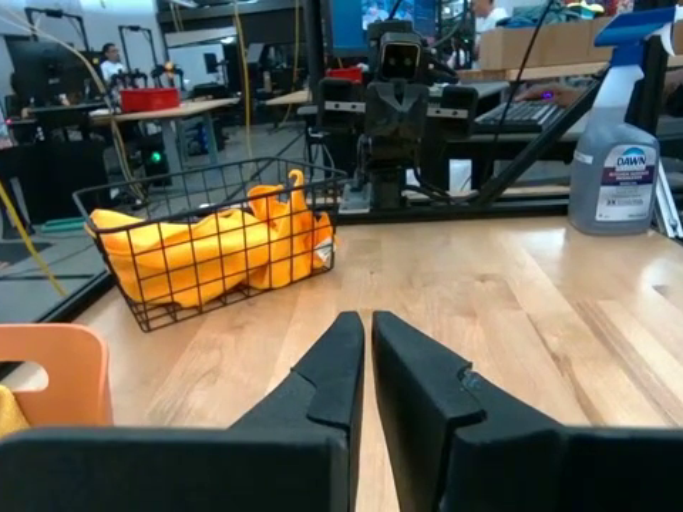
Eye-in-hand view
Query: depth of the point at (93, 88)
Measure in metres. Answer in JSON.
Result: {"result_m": 4.28}
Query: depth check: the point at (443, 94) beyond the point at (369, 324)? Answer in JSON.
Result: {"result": true}
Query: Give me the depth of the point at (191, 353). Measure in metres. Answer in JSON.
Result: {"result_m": 0.45}
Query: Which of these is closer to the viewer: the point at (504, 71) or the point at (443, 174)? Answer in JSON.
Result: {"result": "point at (443, 174)"}
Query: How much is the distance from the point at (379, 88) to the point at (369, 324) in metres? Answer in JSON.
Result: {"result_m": 0.29}
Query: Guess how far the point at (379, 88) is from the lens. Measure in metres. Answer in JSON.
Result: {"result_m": 0.56}
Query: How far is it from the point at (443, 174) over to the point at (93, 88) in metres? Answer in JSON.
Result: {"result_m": 4.26}
